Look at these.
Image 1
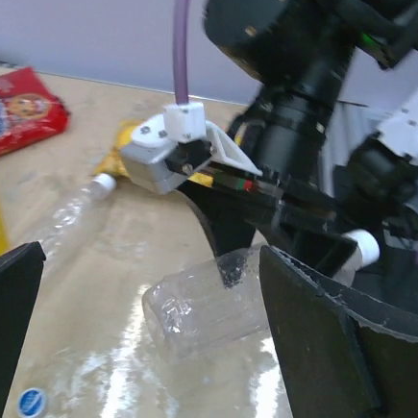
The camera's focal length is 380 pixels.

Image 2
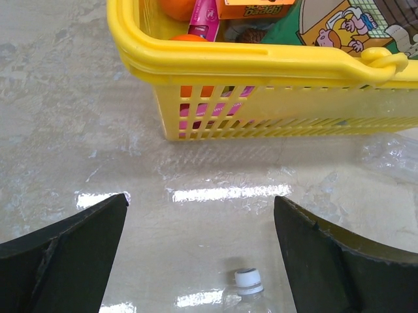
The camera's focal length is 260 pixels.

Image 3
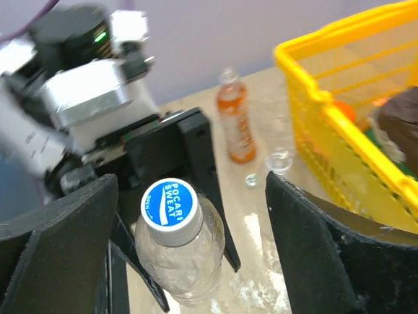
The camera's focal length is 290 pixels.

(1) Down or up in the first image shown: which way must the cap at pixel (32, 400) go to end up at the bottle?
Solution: Up.
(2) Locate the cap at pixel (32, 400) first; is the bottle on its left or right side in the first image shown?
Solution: Right.
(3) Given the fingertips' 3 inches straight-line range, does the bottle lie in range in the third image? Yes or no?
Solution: Yes.
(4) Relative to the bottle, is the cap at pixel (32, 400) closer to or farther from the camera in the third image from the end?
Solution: Farther.
